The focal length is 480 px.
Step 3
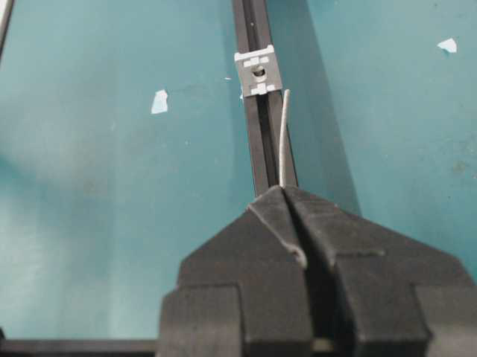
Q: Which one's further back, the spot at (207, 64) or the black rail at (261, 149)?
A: The spot at (207, 64)
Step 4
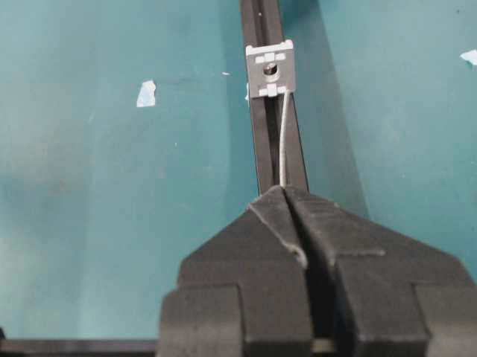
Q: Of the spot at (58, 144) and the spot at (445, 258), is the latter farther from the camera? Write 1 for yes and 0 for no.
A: 0
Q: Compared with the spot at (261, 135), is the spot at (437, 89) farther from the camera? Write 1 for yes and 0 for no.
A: 1
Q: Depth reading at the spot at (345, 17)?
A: 28.6 centimeters
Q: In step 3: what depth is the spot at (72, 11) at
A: 38.7 centimeters
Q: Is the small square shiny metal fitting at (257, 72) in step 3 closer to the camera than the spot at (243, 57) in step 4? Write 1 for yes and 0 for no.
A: 1
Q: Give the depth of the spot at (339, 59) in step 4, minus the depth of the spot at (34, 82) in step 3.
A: -8.0 centimeters
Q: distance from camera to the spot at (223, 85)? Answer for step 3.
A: 30.8 centimeters
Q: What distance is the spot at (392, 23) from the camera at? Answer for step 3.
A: 30.3 centimeters
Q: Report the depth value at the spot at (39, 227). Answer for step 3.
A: 28.2 centimeters
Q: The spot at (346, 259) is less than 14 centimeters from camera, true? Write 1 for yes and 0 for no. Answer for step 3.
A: 1
